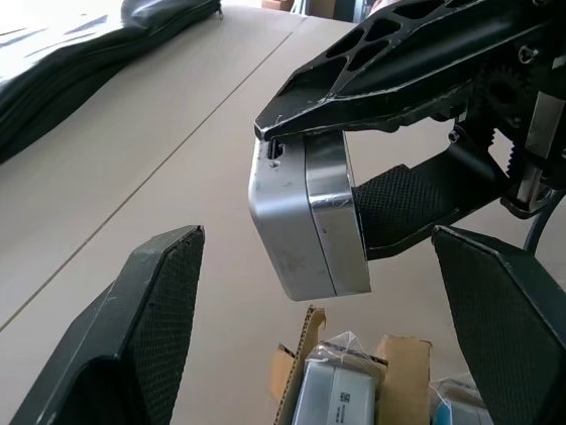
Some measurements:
In the real scene, the point at (511, 288) and the point at (543, 280) are separated by 5 millimetres, point to point.
Measured from the camera, the farther of the point at (204, 130) and the point at (511, 288) is the point at (204, 130).
distance from the point at (204, 130) to the point at (405, 89) is roughly 277 millimetres
